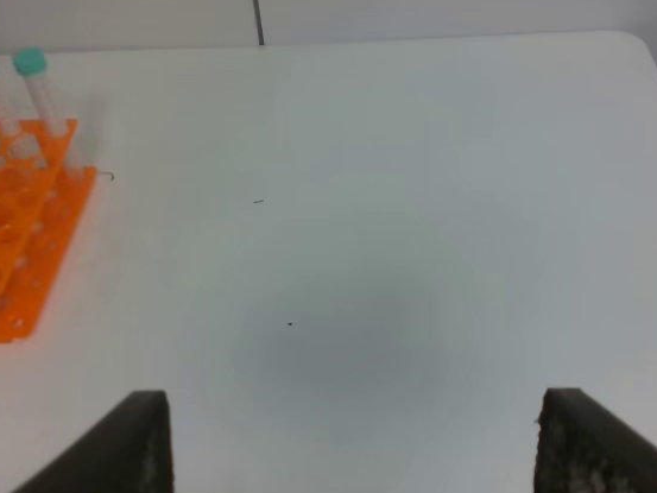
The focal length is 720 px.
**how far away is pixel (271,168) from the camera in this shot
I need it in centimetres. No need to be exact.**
56 centimetres.

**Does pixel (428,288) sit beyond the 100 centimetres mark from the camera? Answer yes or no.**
No.

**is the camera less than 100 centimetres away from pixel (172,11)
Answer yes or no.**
Yes.

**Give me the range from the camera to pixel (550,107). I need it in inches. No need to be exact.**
23 inches.

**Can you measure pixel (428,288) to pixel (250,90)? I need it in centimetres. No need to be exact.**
26 centimetres.

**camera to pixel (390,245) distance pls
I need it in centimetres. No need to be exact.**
50 centimetres.

